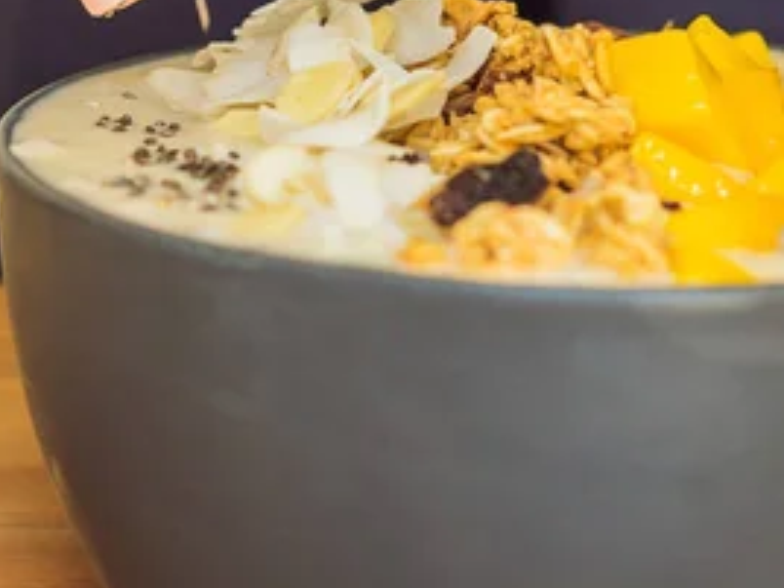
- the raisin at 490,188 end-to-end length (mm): 15
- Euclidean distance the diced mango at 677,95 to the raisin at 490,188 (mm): 46
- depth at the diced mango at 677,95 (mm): 446
